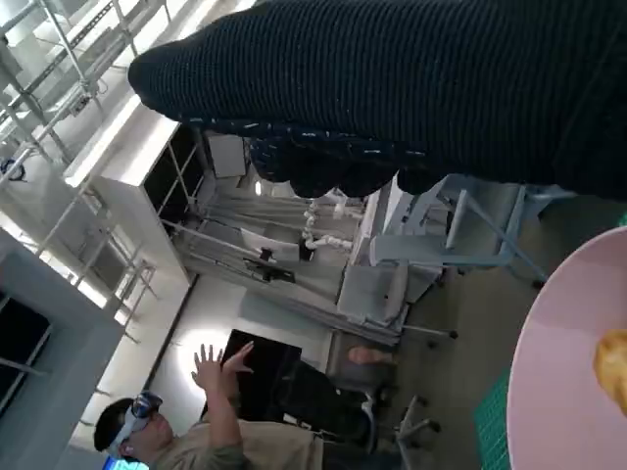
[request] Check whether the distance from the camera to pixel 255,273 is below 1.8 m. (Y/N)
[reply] N
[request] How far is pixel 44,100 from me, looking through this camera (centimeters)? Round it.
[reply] 266 cm
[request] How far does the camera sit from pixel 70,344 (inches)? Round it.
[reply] 127 in
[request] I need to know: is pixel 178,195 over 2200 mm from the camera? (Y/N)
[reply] Y
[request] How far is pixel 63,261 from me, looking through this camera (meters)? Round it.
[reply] 3.16 m
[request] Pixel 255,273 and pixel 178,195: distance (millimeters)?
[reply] 1247 mm
